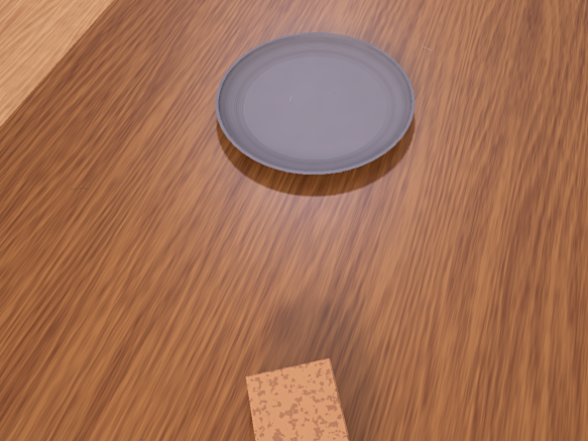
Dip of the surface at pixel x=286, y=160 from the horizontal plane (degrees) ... 18
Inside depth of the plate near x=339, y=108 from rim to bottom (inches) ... 0.3
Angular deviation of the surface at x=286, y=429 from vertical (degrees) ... 90
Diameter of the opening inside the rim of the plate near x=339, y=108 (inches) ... 5.3
